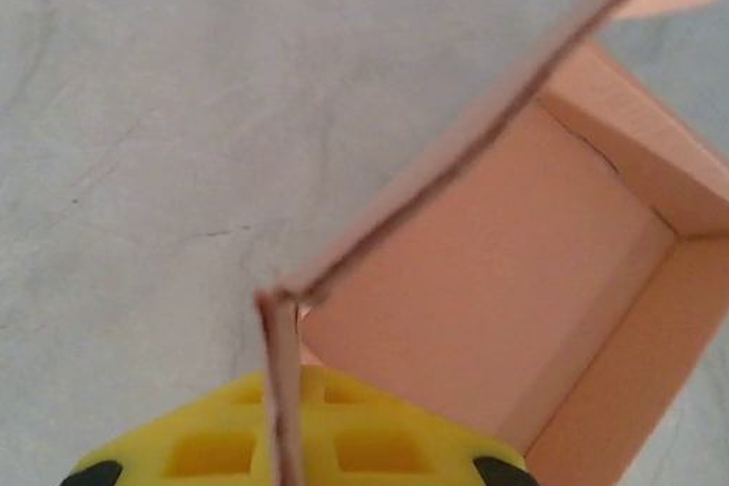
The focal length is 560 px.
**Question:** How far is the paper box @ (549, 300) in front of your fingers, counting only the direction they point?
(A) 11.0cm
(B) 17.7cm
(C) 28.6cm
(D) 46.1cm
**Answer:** A

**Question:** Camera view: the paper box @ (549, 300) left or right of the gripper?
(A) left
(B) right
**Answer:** B

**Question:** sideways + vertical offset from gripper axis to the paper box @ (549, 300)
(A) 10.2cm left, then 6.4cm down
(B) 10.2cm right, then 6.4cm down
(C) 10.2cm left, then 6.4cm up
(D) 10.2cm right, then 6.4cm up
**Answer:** B

